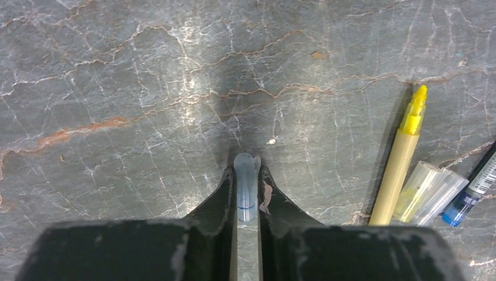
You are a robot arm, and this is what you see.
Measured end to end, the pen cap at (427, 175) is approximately 39 mm.
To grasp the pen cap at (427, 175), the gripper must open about 15 mm.
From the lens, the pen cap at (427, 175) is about 145 mm away.
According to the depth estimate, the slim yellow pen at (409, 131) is 134 mm from the camera.
